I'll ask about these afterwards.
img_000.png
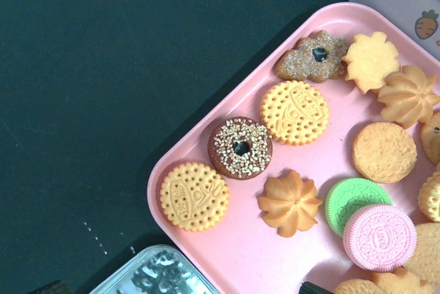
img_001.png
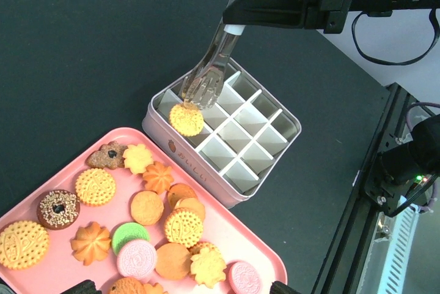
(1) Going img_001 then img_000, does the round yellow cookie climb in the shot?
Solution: Yes
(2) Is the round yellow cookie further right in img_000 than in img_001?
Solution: Yes
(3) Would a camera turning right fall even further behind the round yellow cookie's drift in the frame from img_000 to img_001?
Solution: Yes
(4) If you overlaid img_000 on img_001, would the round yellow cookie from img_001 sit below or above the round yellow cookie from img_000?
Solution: Below
